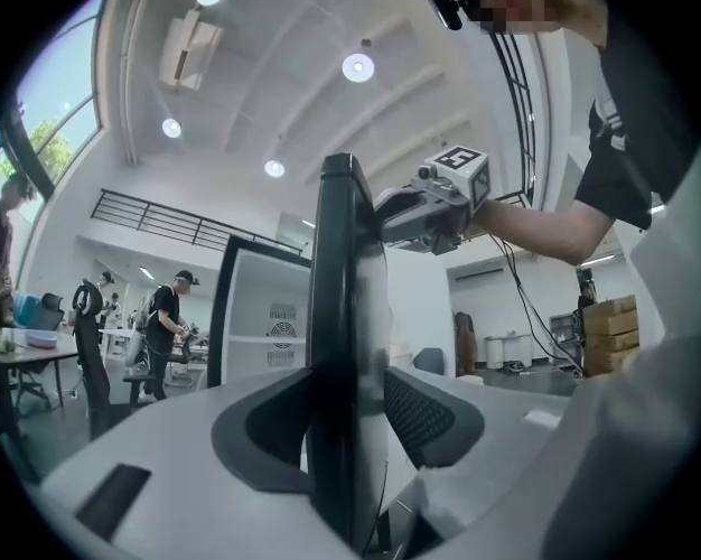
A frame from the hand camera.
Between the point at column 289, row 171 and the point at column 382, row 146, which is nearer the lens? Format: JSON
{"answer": "point at column 382, row 146"}

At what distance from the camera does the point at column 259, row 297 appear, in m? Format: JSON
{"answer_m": 0.46}

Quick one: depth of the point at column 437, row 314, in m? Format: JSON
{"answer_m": 2.15}

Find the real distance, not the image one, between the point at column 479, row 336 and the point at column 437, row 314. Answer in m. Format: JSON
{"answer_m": 2.50}

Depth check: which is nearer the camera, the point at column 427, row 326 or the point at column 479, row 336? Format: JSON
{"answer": "point at column 427, row 326"}

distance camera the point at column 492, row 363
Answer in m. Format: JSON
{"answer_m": 3.08}

